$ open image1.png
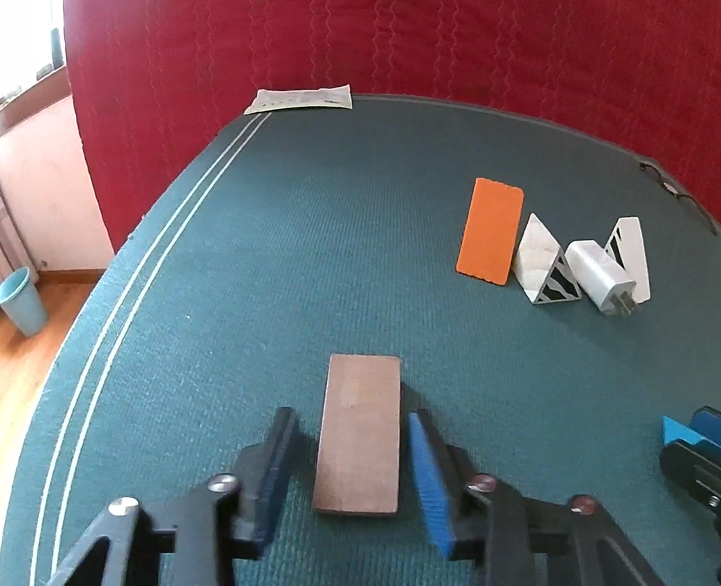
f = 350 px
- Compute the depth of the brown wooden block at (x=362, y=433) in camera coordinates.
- 10.9 centimetres
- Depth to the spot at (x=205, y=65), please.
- 46.0 centimetres
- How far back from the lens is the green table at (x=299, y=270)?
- 18.8 centimetres
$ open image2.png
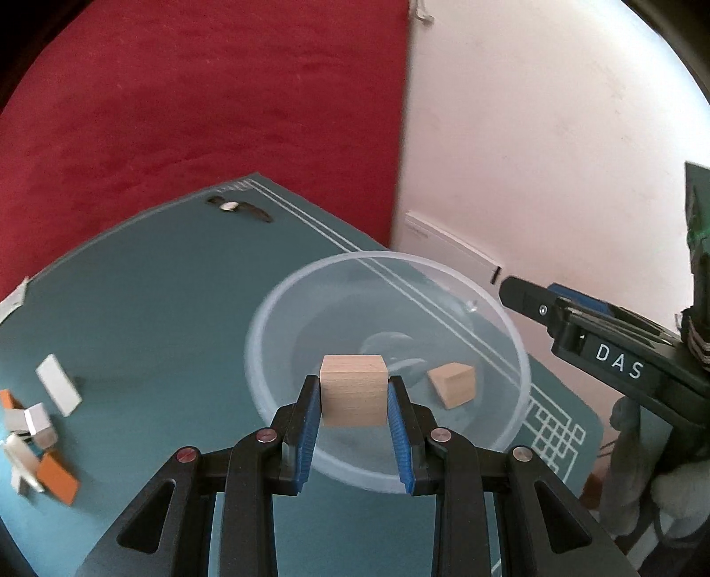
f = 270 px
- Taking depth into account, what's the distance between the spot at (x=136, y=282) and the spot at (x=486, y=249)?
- 85.1 centimetres
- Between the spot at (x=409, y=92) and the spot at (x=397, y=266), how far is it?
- 79.6 centimetres
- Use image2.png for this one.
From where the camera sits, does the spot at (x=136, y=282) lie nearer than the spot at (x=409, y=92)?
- yes
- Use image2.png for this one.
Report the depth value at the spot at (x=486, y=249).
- 75.4 centimetres
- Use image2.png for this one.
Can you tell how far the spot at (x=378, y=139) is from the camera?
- 73.0 centimetres
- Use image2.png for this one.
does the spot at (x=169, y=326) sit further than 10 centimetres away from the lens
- yes
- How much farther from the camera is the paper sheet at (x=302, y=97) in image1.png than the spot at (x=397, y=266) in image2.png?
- 15.6 centimetres
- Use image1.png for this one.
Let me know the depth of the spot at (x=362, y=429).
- 10.9 centimetres
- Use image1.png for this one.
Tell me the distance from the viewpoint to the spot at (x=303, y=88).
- 50.1 centimetres
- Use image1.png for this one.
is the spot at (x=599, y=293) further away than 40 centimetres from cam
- no
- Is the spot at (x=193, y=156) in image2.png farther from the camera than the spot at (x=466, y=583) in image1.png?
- yes
